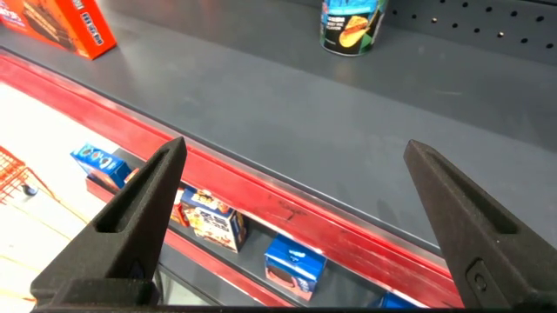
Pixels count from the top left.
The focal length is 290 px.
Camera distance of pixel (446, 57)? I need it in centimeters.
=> 34 cm
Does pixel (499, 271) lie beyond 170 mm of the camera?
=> No
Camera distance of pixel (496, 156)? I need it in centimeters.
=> 26 cm
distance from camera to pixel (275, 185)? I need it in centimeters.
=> 23 cm
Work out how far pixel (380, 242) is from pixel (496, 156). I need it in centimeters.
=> 14 cm
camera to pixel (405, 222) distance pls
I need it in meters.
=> 0.21 m
